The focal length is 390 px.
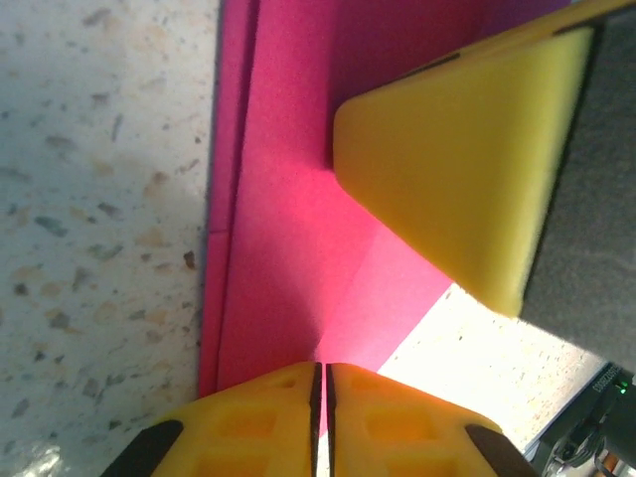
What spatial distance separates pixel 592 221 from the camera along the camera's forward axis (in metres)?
0.04

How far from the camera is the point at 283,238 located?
0.07m

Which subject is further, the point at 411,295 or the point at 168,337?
the point at 411,295

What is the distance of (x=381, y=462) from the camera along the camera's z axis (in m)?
0.06

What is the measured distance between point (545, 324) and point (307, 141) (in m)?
0.05

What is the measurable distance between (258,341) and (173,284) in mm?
24

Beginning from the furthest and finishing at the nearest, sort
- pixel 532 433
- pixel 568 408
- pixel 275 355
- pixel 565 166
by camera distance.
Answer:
1. pixel 568 408
2. pixel 532 433
3. pixel 275 355
4. pixel 565 166

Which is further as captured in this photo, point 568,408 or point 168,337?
point 568,408

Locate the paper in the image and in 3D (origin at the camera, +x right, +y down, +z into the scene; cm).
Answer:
(288, 229), at (-0.5, -0.2, 7.3)

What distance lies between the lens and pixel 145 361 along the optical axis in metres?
0.07

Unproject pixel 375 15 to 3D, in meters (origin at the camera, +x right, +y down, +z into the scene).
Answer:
(0.010, -0.038, 0.066)

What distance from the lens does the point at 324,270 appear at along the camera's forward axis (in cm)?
8.3

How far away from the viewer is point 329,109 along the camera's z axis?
68 millimetres

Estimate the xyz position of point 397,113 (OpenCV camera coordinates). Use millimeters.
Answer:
(12, -18, 56)

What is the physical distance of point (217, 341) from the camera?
0.242 feet

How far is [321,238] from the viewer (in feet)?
0.26

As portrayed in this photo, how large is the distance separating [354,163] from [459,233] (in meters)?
0.02

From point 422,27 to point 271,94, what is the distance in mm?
35
